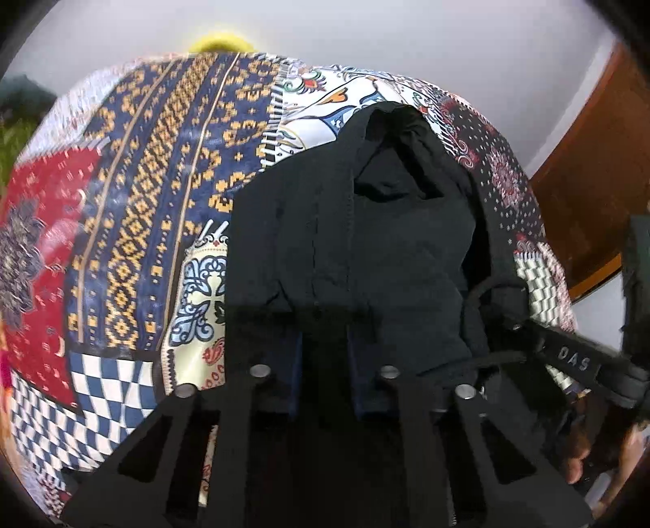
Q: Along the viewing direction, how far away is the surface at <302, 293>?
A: Its depth is about 106 millimetres.
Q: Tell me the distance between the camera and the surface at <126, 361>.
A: Depth: 102 millimetres.
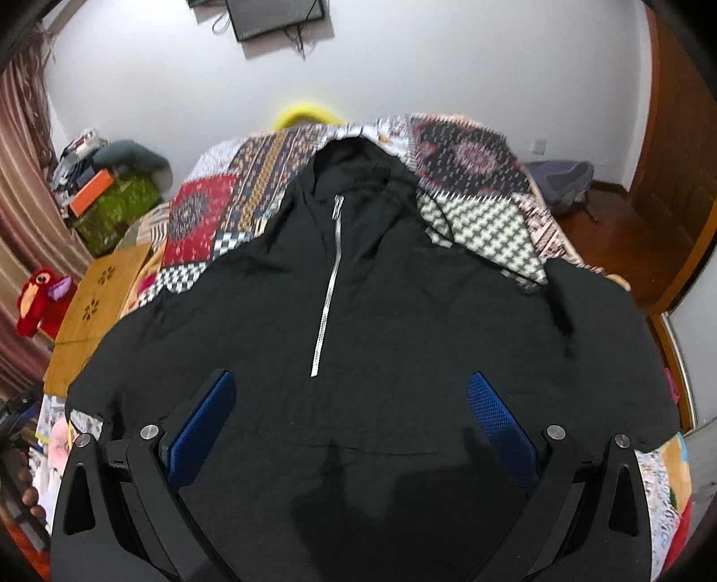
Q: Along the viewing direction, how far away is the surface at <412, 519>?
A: Its depth is about 147 millimetres.
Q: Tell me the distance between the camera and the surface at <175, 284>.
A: Depth: 414 millimetres.
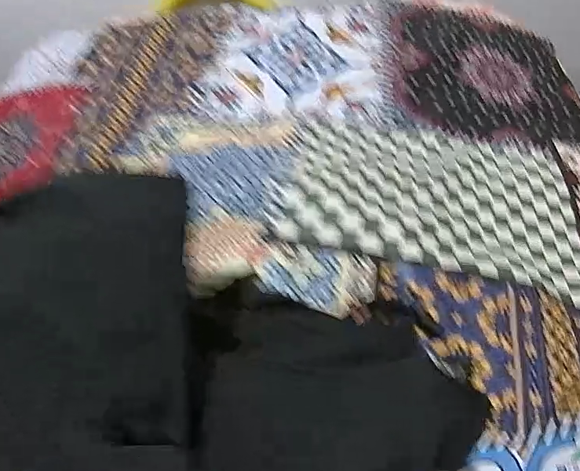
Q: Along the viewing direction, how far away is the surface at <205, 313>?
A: Its depth is about 273 millimetres.
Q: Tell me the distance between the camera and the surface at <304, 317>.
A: Depth: 278 millimetres.
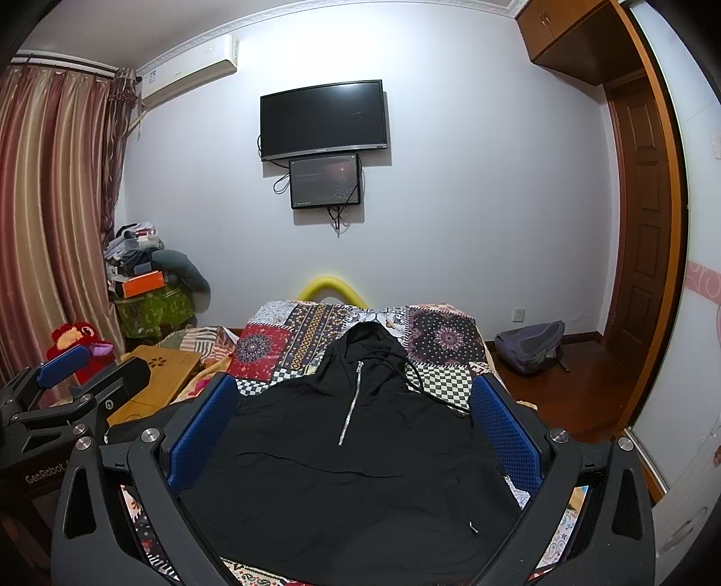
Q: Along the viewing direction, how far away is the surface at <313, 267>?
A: Its depth is about 1638 millimetres.
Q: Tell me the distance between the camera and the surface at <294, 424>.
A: Depth: 480 millimetres.
